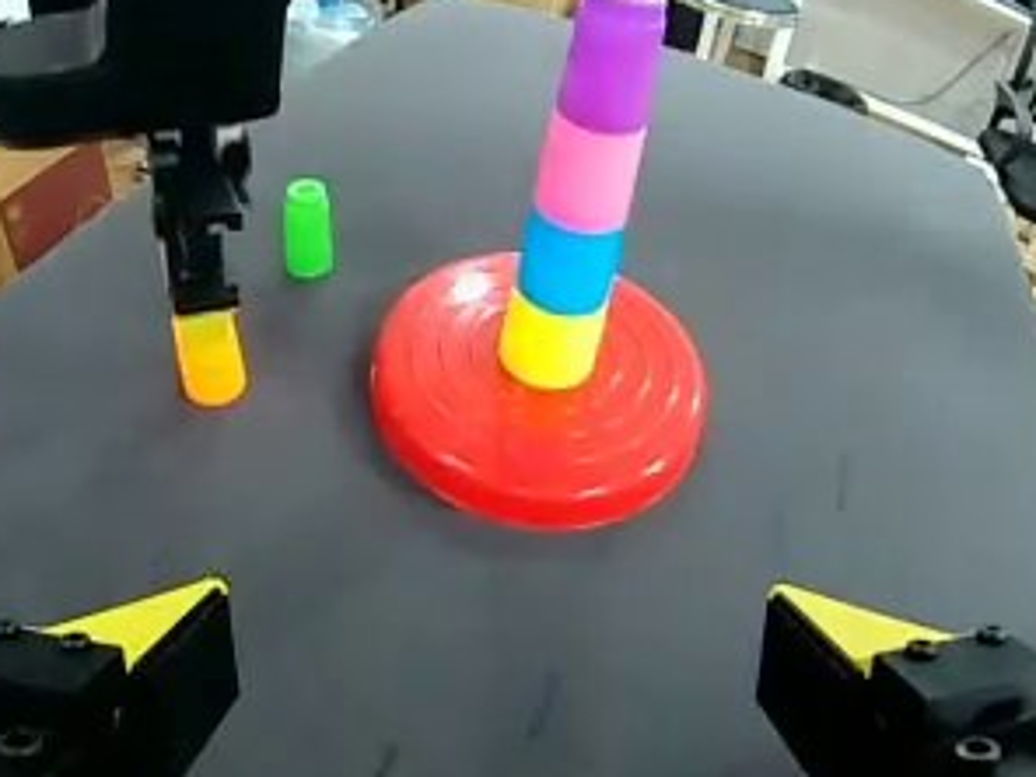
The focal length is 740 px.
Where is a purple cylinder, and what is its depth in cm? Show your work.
Location: (607, 78)
Edges: (572, 46), (657, 66)
Size in the image = sqrt((657 - 572)**2 + (66 - 46)**2) = 87 px
True size ~ 3.3 cm
Distance from the camera = focal length * true size / size in the image = 740 * 3.3 / 87 = 28.1 cm
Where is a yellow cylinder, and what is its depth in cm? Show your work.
Location: (547, 351)
Edges: (501, 335), (597, 354)
Size in the image = sqrt((597 - 501)**2 + (354 - 335)**2) = 98 px
True size ~ 4.7 cm
Distance from the camera = focal length * true size / size in the image = 740 * 4.7 / 98 = 35.5 cm
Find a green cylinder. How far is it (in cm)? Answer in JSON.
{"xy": [306, 194], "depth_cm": 42.2}
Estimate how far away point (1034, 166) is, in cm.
159.1
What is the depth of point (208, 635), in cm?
9.7
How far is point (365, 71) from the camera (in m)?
0.69
